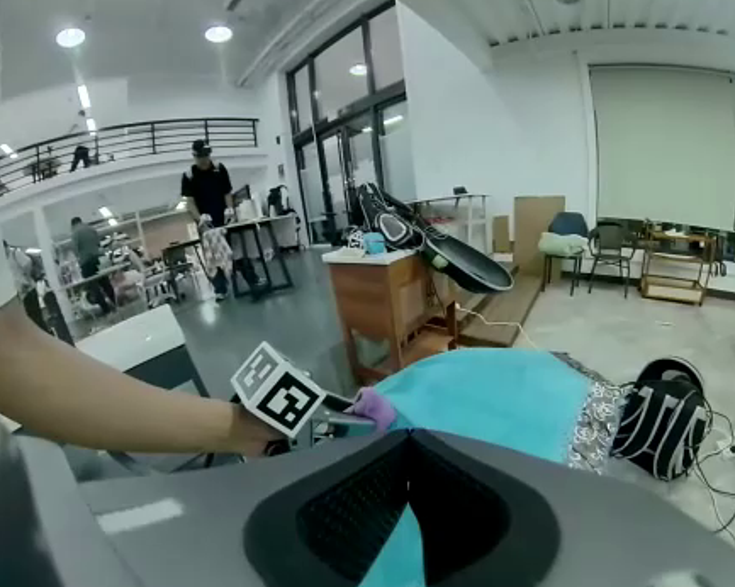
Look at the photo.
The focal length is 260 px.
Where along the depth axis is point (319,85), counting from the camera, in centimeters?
465.9 centimeters.
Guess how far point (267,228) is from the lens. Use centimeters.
255.7 centimeters.
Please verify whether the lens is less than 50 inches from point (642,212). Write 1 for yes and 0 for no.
0
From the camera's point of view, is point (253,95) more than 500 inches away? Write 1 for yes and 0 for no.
0
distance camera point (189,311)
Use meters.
2.588 meters.
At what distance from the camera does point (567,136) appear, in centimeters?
205.9 centimeters.
